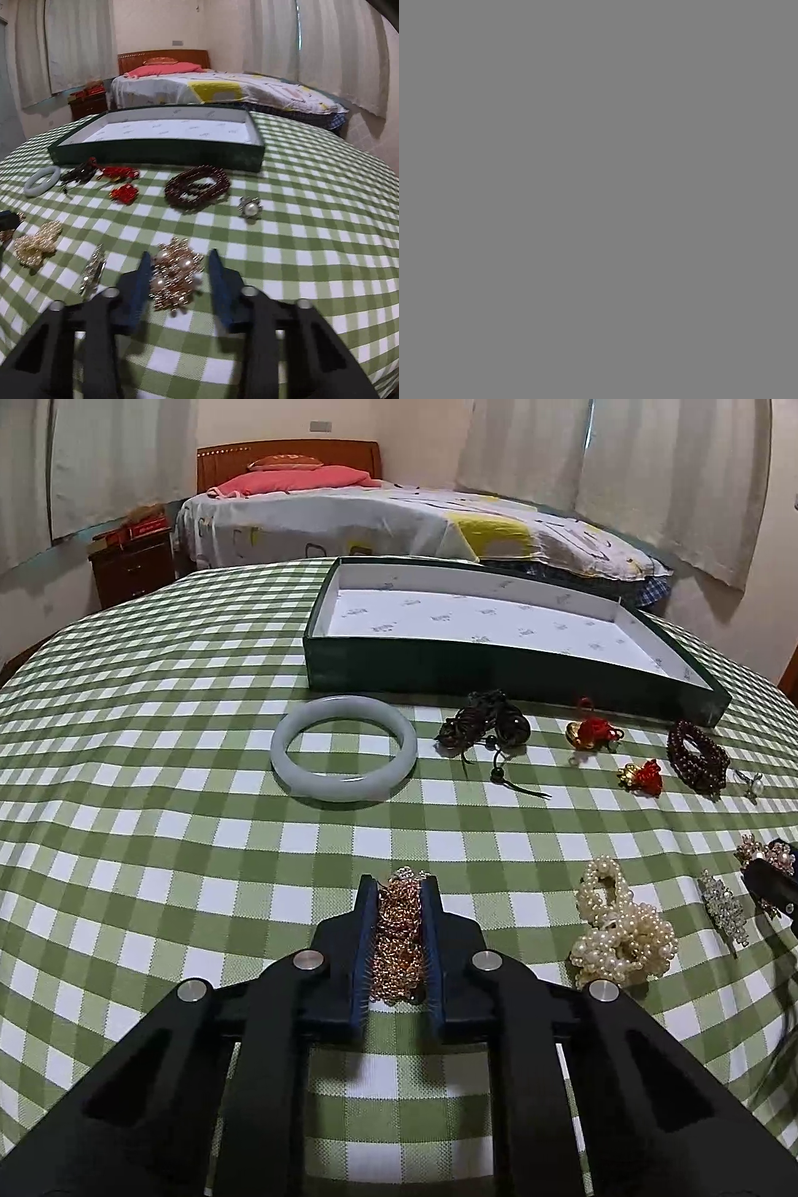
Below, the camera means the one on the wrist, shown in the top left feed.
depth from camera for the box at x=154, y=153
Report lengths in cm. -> That's 22.0 cm.
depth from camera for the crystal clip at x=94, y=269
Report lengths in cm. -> That's 11.4 cm.
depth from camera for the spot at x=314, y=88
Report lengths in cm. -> That's 122.1 cm.
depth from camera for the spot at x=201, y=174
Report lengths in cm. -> That's 20.5 cm.
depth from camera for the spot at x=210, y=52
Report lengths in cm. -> That's 225.3 cm.
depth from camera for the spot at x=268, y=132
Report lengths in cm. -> That's 34.2 cm.
